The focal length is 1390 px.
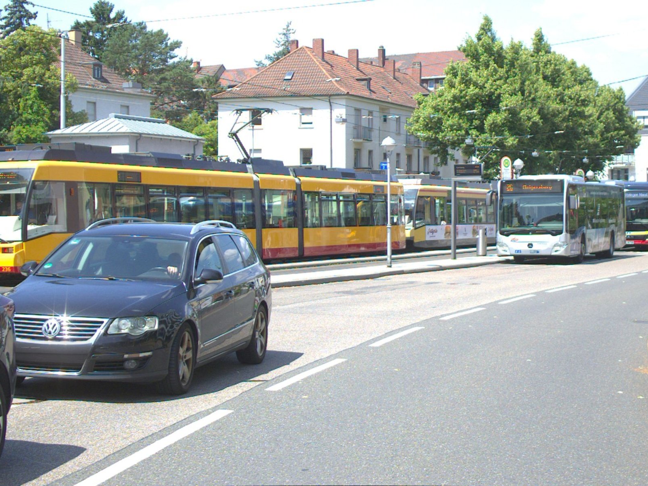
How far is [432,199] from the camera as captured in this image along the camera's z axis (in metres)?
60.7

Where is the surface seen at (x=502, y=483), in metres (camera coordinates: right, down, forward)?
(1.05, 1.41, 8.17)

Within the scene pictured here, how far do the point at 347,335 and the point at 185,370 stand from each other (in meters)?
6.54

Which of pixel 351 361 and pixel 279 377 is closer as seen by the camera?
pixel 279 377

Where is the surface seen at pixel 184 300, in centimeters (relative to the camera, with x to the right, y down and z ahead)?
(-121, 49, 1204)

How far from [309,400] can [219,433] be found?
195cm

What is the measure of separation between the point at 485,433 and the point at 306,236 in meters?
36.7

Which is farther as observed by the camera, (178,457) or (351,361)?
(351,361)

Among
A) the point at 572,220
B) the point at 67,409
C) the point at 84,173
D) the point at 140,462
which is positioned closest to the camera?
the point at 140,462

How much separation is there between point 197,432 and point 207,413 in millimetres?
939

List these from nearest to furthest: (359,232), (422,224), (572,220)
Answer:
(572,220), (359,232), (422,224)

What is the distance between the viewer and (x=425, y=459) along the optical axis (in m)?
8.91

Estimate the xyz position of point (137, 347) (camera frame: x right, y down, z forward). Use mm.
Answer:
(-1537, 857, 11467)

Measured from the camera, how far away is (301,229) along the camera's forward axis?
46.4m

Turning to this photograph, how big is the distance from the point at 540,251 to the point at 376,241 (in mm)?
8224

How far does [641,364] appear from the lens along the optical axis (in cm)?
1529

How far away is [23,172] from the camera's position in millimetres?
33252

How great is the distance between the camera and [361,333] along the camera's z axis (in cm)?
1847

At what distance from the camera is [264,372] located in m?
13.7

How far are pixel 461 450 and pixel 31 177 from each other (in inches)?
1001

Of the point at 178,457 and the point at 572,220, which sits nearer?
the point at 178,457

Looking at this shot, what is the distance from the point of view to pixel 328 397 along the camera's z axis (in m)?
12.0

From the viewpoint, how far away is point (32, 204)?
3360cm
